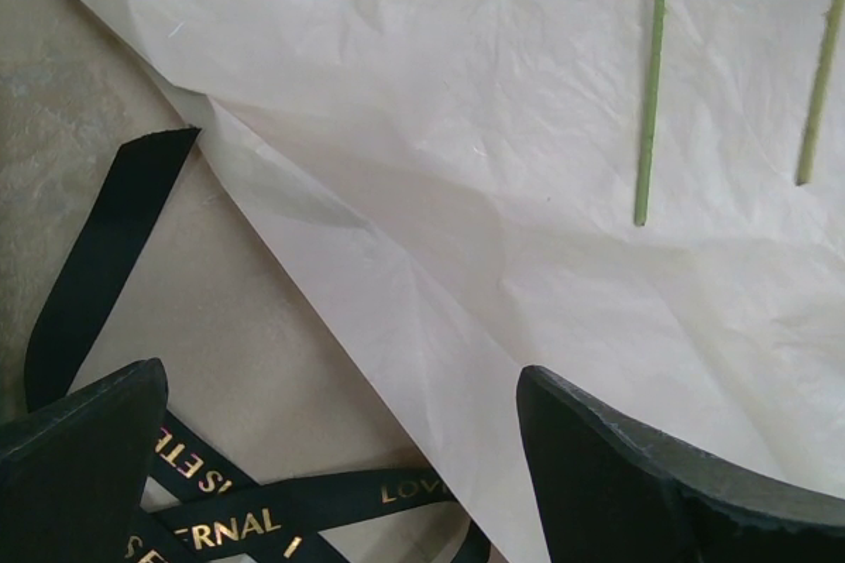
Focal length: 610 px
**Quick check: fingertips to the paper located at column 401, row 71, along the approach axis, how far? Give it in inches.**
7.4 in

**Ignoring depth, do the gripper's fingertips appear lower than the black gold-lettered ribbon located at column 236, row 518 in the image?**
no

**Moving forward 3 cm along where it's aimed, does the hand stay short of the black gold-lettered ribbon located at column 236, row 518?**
no

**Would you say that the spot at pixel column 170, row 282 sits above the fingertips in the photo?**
yes

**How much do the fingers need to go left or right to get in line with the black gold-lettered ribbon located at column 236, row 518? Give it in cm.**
4.9 cm left

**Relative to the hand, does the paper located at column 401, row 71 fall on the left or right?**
right

